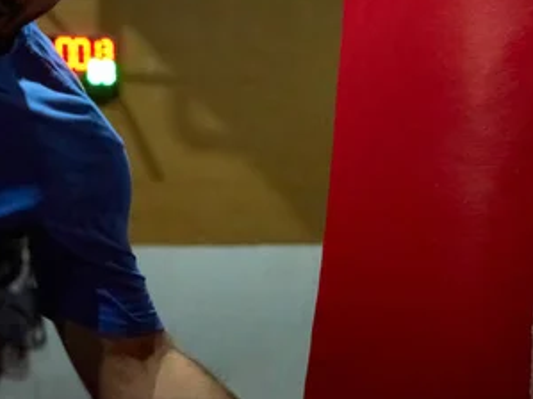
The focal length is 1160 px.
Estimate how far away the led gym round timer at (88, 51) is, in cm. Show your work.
Endpoints: (55, 48), (116, 48)
Actual size ≈ 13.9 cm
Apparent size = 116 - 55 = 61 px
Distance from the camera = focal length × actual size / apparent size = 1160 × 13.9 / 61 = 264.3 cm
